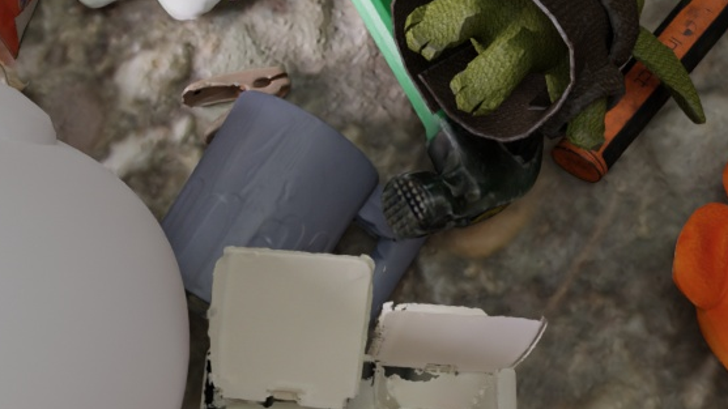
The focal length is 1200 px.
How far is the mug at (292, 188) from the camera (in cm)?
60.5
